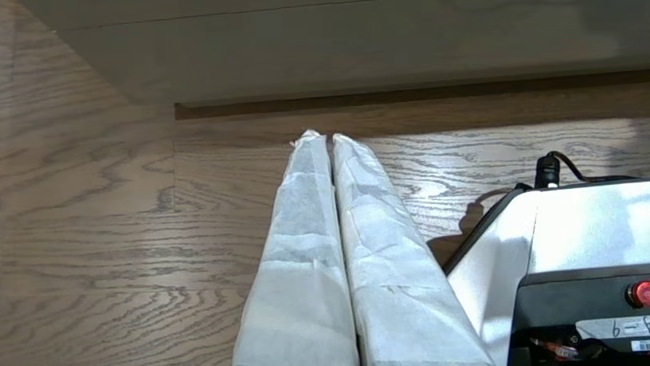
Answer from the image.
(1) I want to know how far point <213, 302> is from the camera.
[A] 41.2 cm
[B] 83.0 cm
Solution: B
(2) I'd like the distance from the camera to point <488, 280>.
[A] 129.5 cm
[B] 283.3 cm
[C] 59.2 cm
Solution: C
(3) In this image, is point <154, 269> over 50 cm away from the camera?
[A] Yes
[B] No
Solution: A
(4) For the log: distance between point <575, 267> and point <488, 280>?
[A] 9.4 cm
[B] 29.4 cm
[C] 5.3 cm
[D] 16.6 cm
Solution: A
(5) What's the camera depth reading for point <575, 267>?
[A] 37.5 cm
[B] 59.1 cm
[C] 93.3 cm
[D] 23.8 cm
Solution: B
